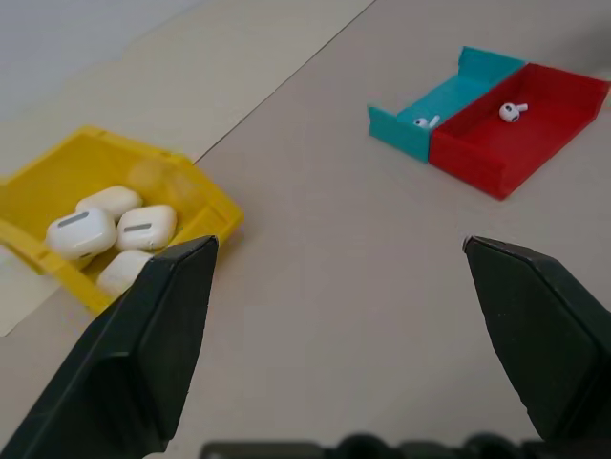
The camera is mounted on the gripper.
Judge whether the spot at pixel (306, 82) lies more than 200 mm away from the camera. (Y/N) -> Y.
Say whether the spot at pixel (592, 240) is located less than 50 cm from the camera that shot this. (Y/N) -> Y.
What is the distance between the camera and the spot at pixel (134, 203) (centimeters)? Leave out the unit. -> 31.3
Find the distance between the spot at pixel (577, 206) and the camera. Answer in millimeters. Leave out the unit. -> 267
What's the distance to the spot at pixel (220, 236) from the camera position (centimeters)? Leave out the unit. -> 27.2
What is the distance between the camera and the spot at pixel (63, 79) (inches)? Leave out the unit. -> 23.3
